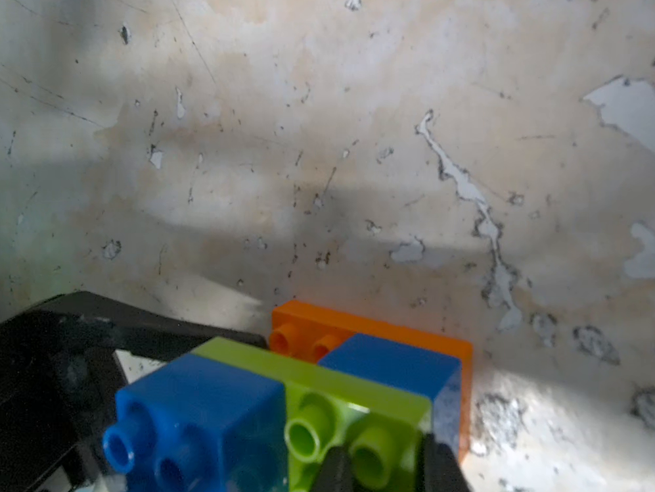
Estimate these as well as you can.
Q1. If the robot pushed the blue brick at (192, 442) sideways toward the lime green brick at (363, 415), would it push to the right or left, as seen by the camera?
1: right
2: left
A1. 1

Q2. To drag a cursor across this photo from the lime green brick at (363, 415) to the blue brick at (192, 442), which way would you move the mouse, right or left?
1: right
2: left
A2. 2

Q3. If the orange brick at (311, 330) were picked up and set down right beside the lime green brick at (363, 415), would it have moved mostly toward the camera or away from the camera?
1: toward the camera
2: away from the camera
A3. 1

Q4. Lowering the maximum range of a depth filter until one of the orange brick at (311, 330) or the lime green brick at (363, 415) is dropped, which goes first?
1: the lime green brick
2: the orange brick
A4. 2

